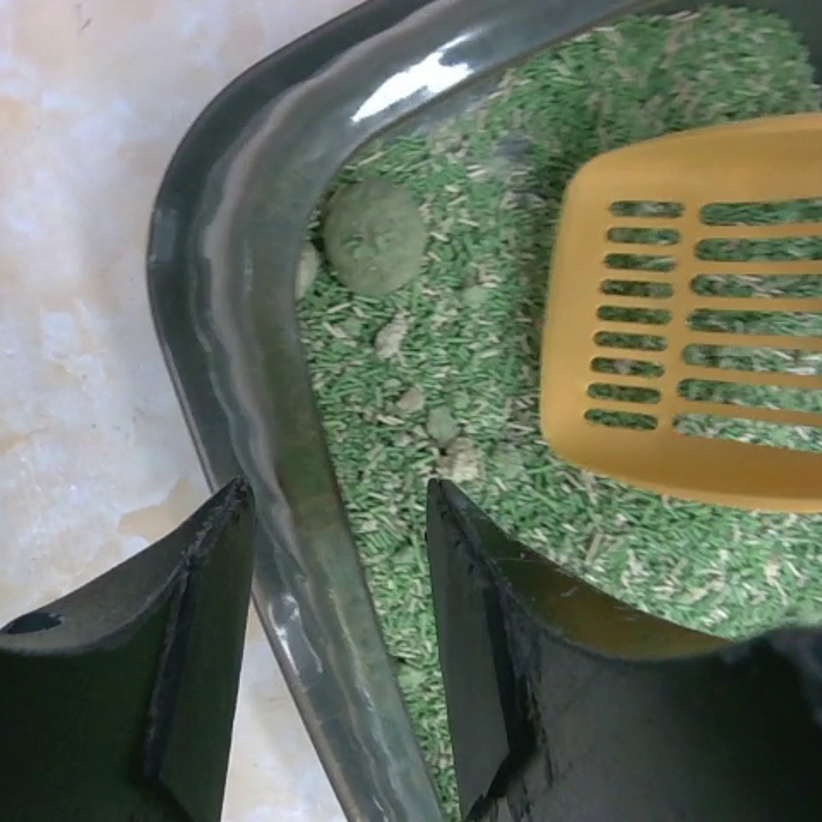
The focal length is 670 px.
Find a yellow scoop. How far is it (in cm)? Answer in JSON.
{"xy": [711, 341], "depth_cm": 23.3}
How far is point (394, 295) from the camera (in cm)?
22.3
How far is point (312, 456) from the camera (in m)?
0.148
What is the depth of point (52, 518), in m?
0.240
